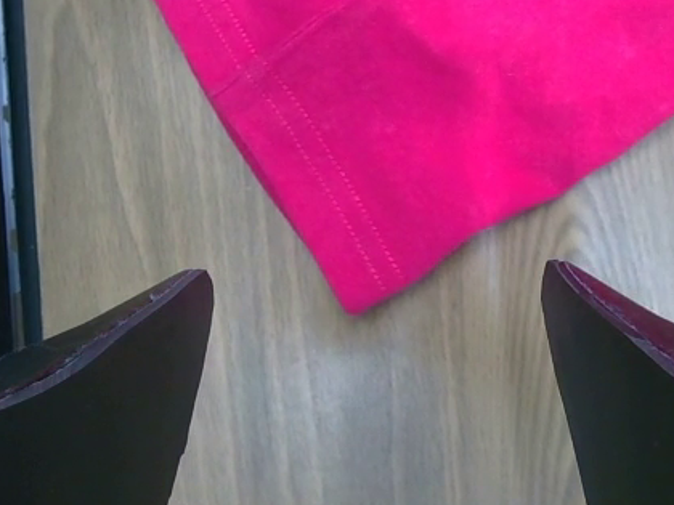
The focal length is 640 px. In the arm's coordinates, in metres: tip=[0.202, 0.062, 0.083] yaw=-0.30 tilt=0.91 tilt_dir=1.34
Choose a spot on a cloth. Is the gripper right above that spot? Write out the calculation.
Cloth: at (434, 10)
Going straight down, the gripper lands at: (397, 260)
Error right in the picture ≈ 0.014 m
Error up in the picture ≈ 0.081 m
Picture right, in the arm's axes = (cos(yaw), sin(yaw)) = (cos(-0.30), sin(-0.30)) = (0.955, -0.296)
Picture up, in the arm's axes = (-sin(yaw), cos(yaw)) = (0.296, 0.955)
Move = error right * picture right + error up * picture up = 0.014 * (0.955, -0.296) + 0.081 * (0.296, 0.955) = (0.037, 0.073) m
Target = tip + move = (0.202, 0.062) + (0.037, 0.073) = (0.239, 0.135) m
Distance to move = sqrt(0.037^2 + 0.073^2) = 0.082 m
Lined up (within 0.02 m)? 0.082 >= 0.02, so no
